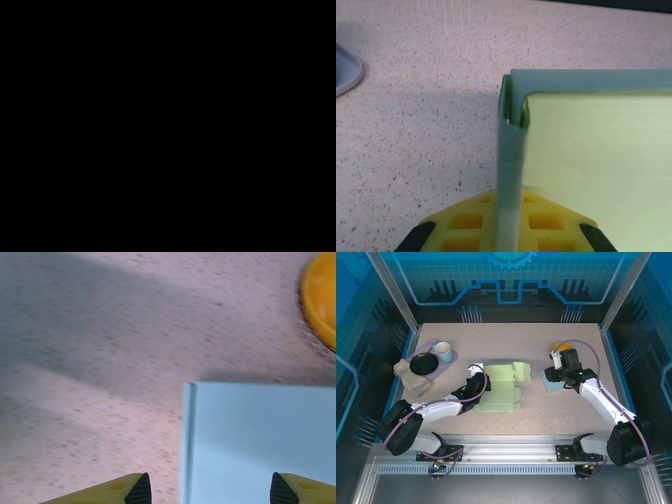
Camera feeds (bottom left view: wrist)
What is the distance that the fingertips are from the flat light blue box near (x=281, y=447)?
Close to 118 millimetres.

